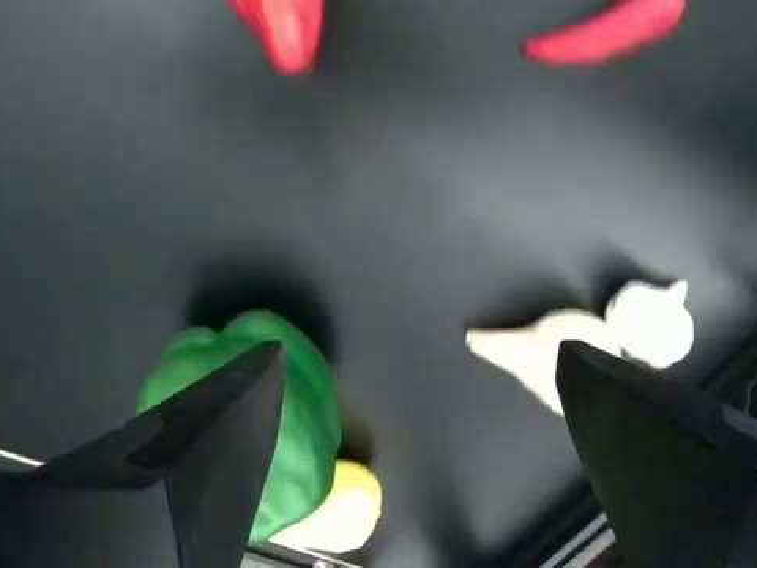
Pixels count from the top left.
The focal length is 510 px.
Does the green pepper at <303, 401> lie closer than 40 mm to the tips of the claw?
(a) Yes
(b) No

b

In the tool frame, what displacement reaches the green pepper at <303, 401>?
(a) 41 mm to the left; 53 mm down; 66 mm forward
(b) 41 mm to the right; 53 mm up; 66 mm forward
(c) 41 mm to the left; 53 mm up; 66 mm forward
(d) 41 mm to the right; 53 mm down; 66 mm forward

a

